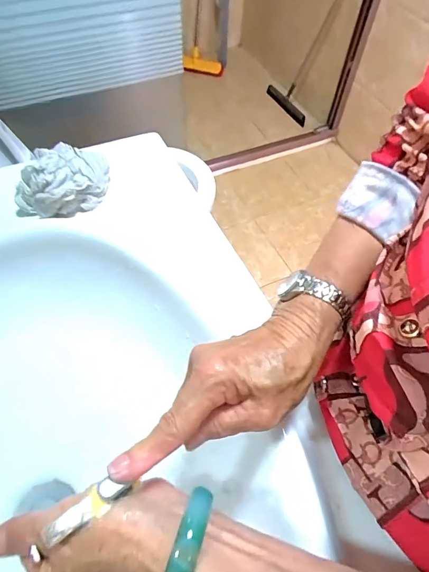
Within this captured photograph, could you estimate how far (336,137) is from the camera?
1.706m

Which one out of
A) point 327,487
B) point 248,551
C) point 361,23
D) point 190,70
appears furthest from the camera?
point 190,70

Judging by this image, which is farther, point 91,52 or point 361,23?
point 361,23

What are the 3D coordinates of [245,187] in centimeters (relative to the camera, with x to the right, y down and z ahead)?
(13.0, -41.4, 159.0)

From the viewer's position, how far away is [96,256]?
0.416m

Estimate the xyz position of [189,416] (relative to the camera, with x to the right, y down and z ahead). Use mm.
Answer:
(-15, 78, 224)

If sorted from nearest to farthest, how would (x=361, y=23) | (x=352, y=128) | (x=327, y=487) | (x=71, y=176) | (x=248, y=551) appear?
(x=248, y=551) < (x=327, y=487) < (x=71, y=176) < (x=361, y=23) < (x=352, y=128)

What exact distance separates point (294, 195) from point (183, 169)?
73.0cm

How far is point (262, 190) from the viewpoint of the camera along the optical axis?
5.277 feet

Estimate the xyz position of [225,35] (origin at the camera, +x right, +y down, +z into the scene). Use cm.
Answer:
(5.9, -136.5, 205.1)

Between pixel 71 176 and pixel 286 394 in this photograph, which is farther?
pixel 71 176

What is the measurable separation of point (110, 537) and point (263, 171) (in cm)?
162.4

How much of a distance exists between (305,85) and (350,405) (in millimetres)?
1830

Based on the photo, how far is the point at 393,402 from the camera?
197mm

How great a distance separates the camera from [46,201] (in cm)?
40.9

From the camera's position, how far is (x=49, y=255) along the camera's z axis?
419mm

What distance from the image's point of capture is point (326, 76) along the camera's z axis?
1723 mm

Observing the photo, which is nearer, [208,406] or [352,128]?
[208,406]

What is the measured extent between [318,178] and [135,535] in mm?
1678

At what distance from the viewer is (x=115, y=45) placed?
1.121 metres

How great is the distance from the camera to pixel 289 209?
1.536m

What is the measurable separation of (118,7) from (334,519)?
4.186ft

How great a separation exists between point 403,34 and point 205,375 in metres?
1.624
